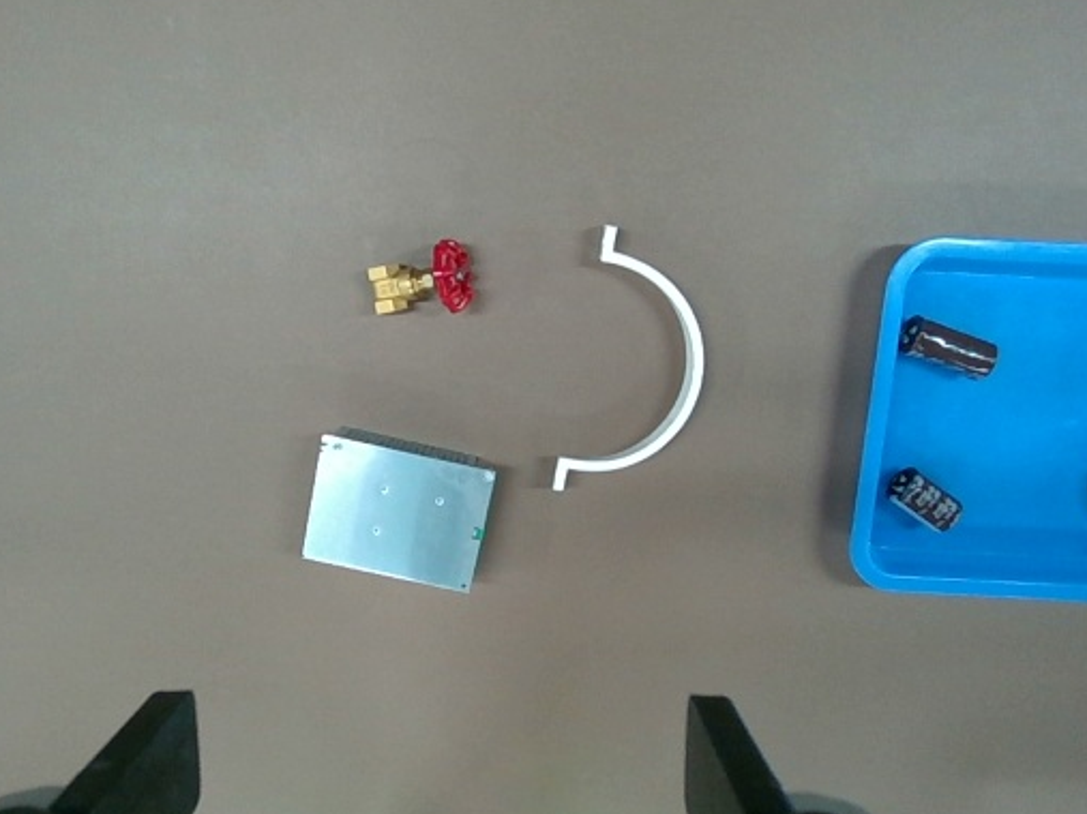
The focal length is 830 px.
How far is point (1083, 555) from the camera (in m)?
0.641
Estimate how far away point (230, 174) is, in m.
0.610
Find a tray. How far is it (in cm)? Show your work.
Pixel: (1013, 440)
Opposite edges: (1010, 595), (1027, 242)
Apparent size = √((1027 − 1010)² + (595 − 242)²) = 353 px
Actual size ≈ 26.2 cm
Distance from the camera = focal length × actual size ÷ apparent size = 830 × 26.2 ÷ 353 = 61.6 cm
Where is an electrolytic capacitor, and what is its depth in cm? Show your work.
Pixel: (927, 341)
Opposite edges: (904, 332), (995, 362)
Apparent size = √((995 − 904)² + (362 − 332)²) = 96 px
Actual size ≈ 6.7 cm
Distance from the camera = focal length × actual size ÷ apparent size = 830 × 6.7 ÷ 96 = 57.9 cm
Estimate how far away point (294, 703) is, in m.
0.694
